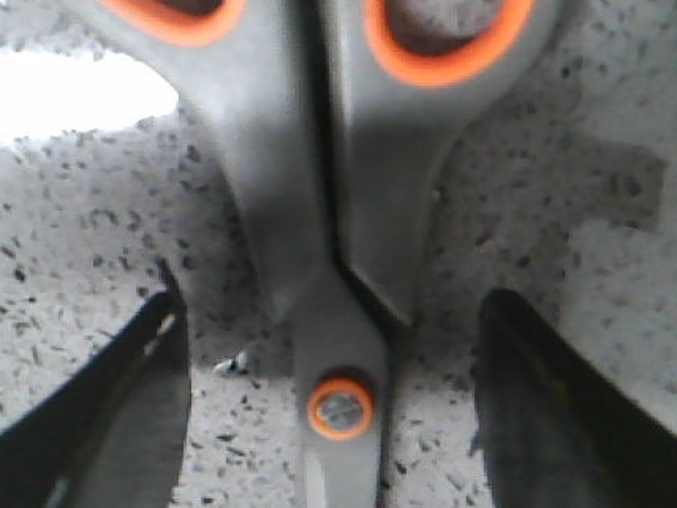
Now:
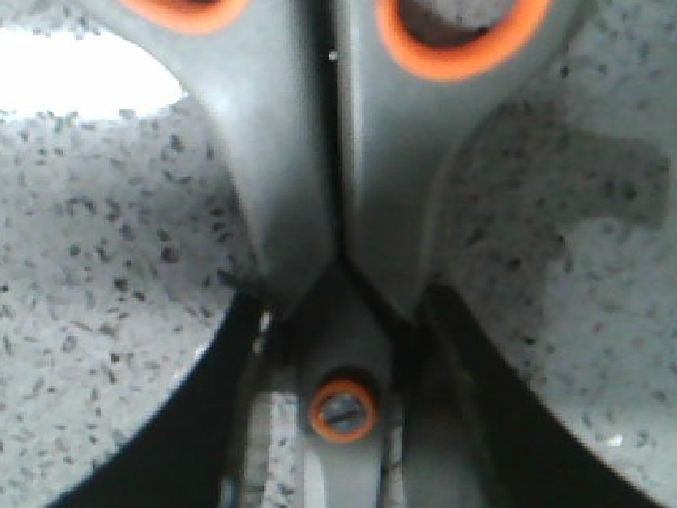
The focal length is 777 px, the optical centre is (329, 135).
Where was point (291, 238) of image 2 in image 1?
moved
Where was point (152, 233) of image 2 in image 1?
[172, 241]
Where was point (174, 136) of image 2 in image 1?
[191, 147]
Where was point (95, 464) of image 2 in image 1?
hidden
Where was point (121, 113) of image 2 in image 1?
[139, 126]
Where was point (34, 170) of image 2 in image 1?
[58, 183]
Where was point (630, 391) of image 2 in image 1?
[643, 384]
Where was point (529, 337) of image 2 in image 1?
hidden
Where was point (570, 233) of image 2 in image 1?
[577, 230]
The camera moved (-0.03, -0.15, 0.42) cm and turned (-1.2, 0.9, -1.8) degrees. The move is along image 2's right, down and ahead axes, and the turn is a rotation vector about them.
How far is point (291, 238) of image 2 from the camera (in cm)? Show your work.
Same point in image 1: it moved, so can't triangulate
Depth by eye ≈ 11.3 cm
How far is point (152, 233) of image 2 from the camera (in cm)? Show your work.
Same point in image 1: (172, 241)
Lens distortion: small
Without the rotation = (172, 241) rotated by (1.2, -0.9, 1.8) degrees = (157, 220)
Parallax in y = 220 − 233 = -13 px
Pixels from centre = 220 − 135 = 85 px
Depth = (focal length × move down − pixels from centre × move ahead) / parallax = (777 × (-0.15) − 85 × 0.42) / (-13) = (-116.55 − 35.7) / (-13) = -152.25 / (-13) = 11.7 cm
